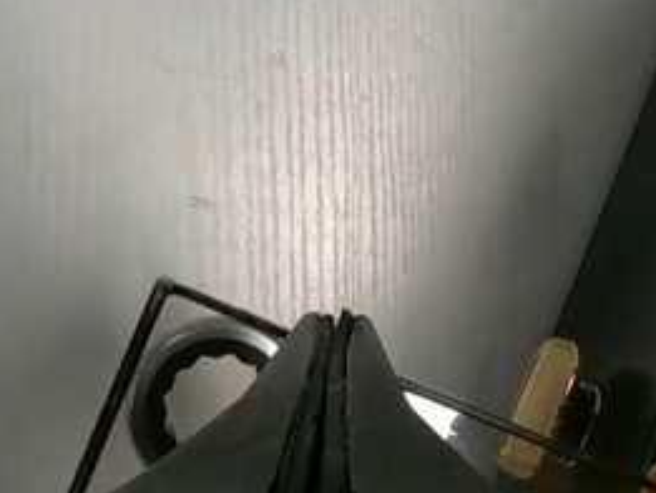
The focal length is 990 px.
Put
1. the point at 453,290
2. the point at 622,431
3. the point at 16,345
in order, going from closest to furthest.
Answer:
the point at 622,431 → the point at 16,345 → the point at 453,290

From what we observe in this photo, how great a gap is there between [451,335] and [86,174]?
0.390 ft

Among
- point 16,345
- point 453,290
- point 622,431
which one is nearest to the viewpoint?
point 622,431

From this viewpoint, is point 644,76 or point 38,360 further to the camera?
point 644,76

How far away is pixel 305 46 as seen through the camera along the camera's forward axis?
29.6 centimetres

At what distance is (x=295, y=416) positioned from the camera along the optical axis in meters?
0.102

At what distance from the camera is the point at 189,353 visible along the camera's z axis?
0.647 ft

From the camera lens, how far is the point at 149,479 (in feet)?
0.284

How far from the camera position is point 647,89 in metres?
0.315

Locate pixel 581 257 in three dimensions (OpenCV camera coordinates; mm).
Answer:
(81, 4, 311)

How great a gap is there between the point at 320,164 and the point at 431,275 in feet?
0.158

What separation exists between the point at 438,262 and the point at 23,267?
0.122m

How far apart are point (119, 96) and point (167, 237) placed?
0.043 m

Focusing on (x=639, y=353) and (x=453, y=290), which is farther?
(x=453, y=290)

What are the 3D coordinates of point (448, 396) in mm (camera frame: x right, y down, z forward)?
(37, 46, 304)

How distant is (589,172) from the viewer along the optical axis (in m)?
0.311

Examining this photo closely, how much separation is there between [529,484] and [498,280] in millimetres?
75

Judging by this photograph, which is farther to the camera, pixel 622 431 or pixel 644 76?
pixel 644 76

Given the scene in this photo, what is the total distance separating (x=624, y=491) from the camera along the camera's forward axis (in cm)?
23.0

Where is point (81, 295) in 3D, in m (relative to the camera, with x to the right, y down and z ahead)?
(-0.070, 0.014, 0.285)

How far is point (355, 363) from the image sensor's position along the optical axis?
0.120 metres

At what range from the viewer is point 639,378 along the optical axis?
9.61 inches

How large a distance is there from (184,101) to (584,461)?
150 mm
